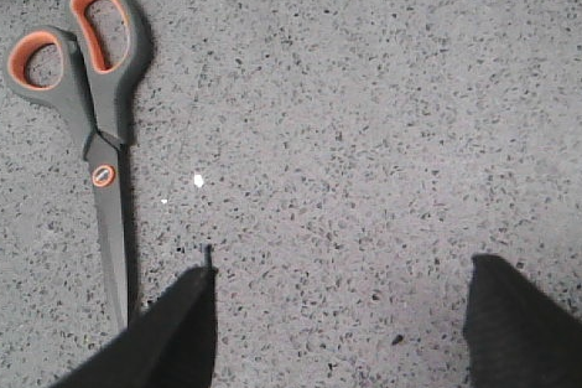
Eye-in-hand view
Say whether the scissors is less than 50 centimeters from the pincer tips. Yes
